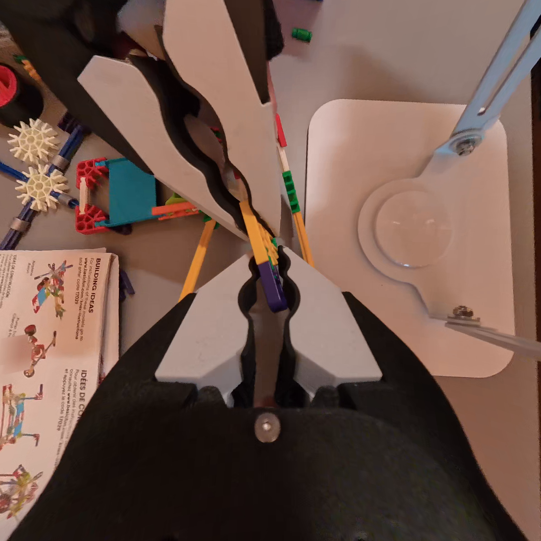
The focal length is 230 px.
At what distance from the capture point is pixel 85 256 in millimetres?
168

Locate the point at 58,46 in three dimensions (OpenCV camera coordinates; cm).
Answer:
(-7.8, -8.2, 8.3)

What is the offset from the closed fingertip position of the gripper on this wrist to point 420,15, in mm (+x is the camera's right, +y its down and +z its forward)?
(136, -218, 55)

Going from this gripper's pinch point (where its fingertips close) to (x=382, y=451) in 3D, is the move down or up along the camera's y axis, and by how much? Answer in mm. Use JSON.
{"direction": "down", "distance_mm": 52}

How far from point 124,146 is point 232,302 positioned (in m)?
0.09

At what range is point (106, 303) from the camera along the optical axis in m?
0.17

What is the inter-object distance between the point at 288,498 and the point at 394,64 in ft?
0.97

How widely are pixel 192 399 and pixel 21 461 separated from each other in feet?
0.63

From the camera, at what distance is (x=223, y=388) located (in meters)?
0.07

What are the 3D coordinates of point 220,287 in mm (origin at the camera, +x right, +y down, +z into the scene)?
(-21, 7, 97)

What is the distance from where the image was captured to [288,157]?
19.6 centimetres

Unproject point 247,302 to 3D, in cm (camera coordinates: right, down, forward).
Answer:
(-1.0, 1.4, 10.1)

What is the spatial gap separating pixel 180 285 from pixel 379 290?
162 millimetres

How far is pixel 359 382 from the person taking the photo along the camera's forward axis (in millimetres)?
63

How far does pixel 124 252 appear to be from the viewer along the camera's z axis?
188 mm

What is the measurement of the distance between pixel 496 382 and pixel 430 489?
210 mm

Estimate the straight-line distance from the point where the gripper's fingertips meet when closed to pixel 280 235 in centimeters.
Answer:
3.8

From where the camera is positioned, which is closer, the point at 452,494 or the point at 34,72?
the point at 452,494

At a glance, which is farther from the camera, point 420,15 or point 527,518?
point 420,15

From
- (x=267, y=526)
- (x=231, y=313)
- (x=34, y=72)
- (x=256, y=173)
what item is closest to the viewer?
(x=267, y=526)

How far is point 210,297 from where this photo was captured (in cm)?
9.1

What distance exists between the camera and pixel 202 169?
10.7 centimetres

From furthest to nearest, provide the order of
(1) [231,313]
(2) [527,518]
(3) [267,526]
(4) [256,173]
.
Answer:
(2) [527,518]
(4) [256,173]
(1) [231,313]
(3) [267,526]

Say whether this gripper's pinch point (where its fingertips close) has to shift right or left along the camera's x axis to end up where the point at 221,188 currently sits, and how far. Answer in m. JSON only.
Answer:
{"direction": "left", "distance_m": 0.026}

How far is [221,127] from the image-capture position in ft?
0.31

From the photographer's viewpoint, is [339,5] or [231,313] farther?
[339,5]

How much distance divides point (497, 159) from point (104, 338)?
34.8 centimetres
